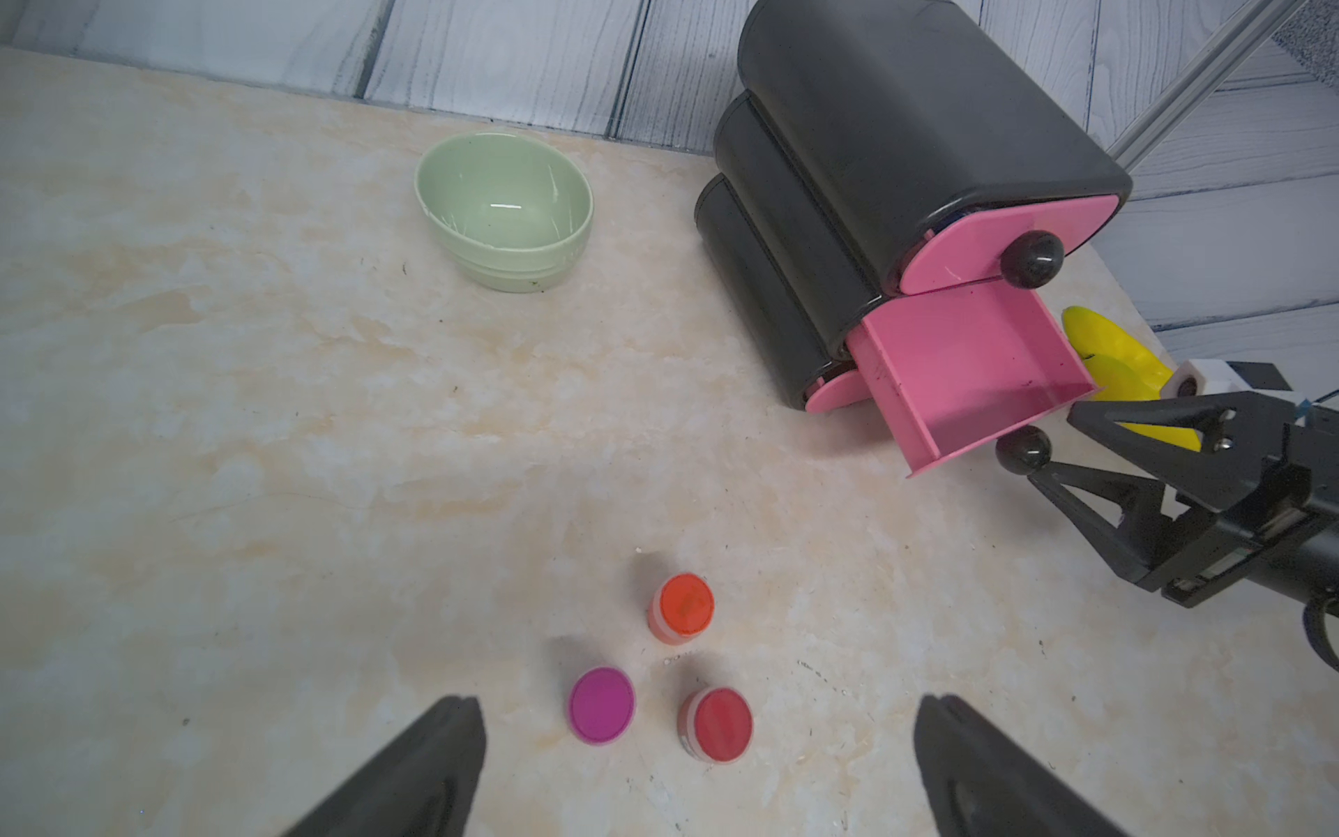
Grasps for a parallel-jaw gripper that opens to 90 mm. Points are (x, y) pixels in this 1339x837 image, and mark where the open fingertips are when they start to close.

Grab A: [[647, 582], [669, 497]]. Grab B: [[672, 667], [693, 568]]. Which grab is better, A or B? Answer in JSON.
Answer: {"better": "B", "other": "finger_hits_object"}

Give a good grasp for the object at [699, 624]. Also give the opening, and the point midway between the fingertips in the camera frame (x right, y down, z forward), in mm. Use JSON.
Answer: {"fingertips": [[650, 571], [699, 658]], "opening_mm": 53, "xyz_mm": [-5, 94, 269]}

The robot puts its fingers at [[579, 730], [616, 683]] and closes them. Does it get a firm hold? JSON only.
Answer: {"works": false, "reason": "too_narrow"}

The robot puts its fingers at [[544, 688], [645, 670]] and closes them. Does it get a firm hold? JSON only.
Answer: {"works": true}

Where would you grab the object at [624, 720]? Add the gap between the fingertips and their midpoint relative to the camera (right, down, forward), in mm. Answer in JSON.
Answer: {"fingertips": [[595, 769], [600, 649]], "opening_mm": 51, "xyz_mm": [-44, 128, 240]}

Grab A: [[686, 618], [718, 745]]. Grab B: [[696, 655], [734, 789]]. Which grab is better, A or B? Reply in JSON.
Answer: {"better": "B", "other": "finger_hits_object"}

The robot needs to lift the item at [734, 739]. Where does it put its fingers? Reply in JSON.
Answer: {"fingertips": [[706, 787], [710, 666]]}

